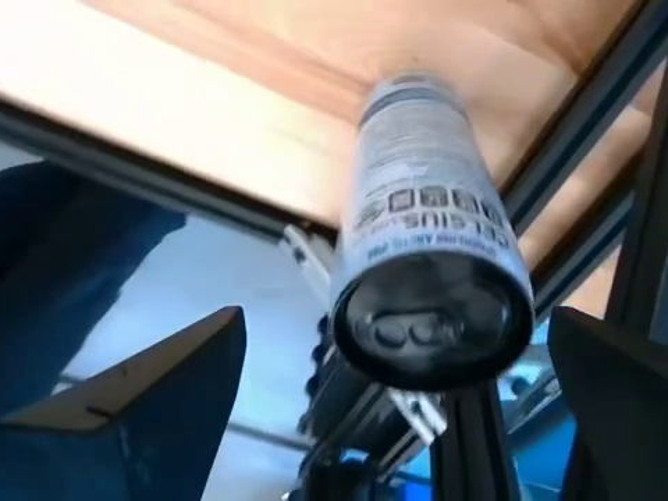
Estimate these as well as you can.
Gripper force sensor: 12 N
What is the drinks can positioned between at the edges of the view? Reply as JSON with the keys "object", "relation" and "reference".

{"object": "drinks can", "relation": "between", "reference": "dark gripper fingers"}

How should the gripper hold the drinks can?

Gently around its sides, without crushing it.

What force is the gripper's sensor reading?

The gripper force sensor reads 12 N.

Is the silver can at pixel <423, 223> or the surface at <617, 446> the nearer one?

surface at <617, 446>

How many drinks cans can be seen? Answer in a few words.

Just one can.

